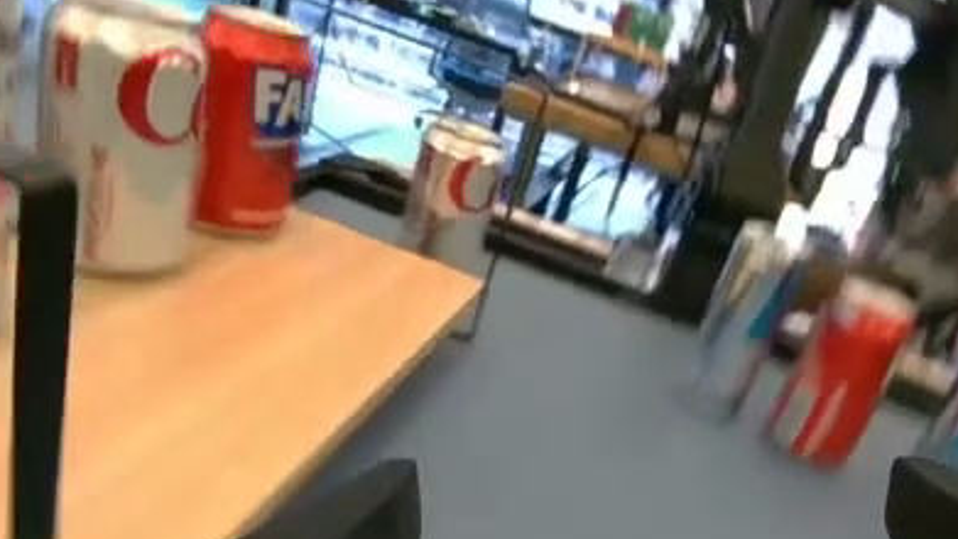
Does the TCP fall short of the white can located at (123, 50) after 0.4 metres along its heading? No
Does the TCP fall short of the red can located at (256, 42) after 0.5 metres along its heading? No
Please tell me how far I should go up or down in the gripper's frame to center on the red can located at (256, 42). Up: 0.068 metres
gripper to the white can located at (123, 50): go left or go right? left
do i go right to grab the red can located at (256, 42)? No
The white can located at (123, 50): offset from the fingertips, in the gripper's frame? Left: 0.204 metres; up: 0.063 metres; forward: 0.259 metres
